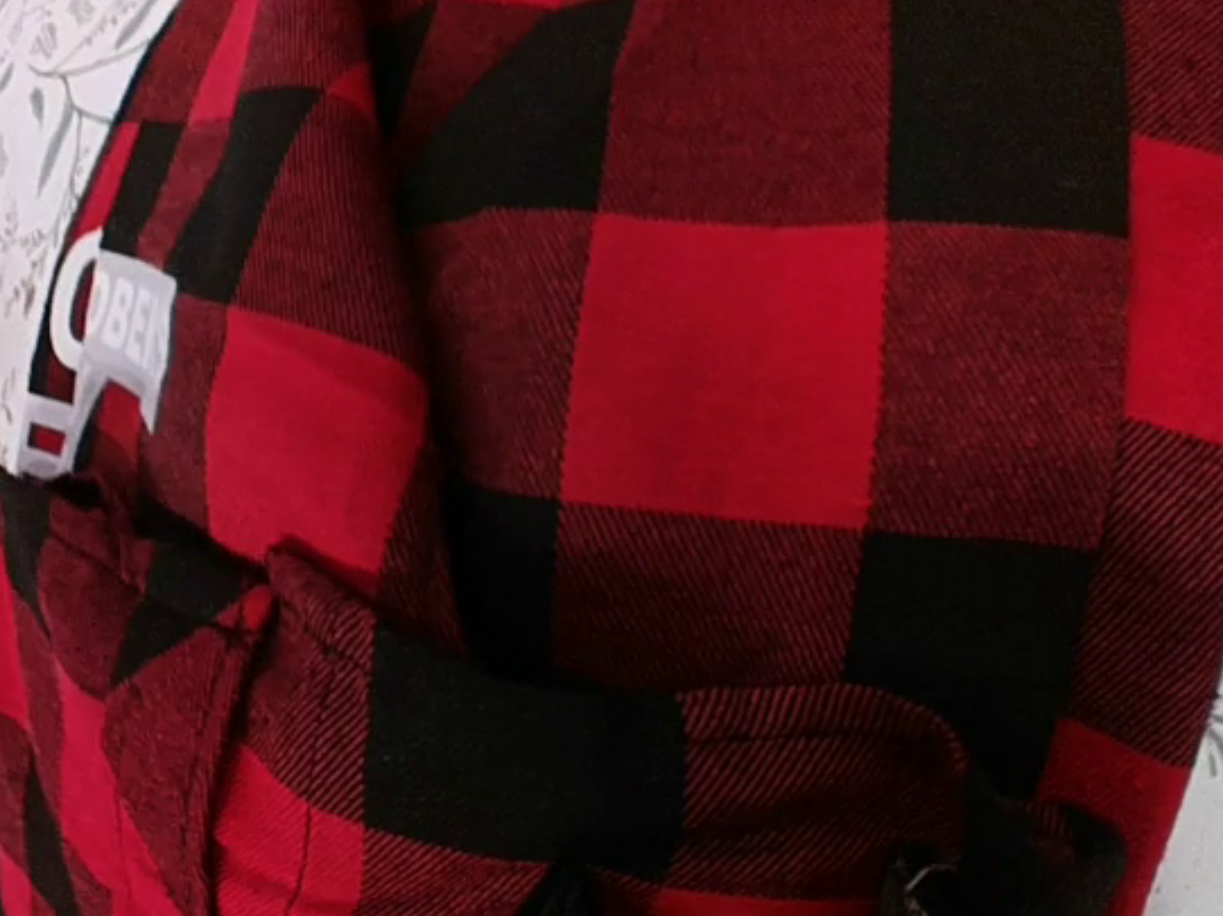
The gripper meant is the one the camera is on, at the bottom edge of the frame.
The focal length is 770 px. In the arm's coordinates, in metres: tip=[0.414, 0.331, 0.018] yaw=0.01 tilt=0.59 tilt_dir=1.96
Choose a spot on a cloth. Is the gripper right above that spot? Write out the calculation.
Cloth: at (715, 356)
Spot straight below the gripper: (733, 893)
Gap right in the image ≈ 0.001 m
Gap up in the image ≈ 0.069 m
Image right, in the arm's axes = (cos(yaw), sin(yaw)) = (cos(0.01), sin(0.01)) = (1.000, 0.010)
Image up, in the arm's axes = (-sin(yaw), cos(yaw)) = (-0.010, 1.000)
Move = gap right × image right + gap up × image up = 0.001 × (1.000, 0.010) + 0.069 × (-0.010, 1.000) = (0.000, 0.069) m
New position = tip + move = (0.414, 0.331) + (0.000, 0.069) = (0.414, 0.400) m
Distance to move = √(0.000² + 0.069²) = 0.069 m
Lined up (within 0.02 m)? 0.069 ≥ 0.02, so no
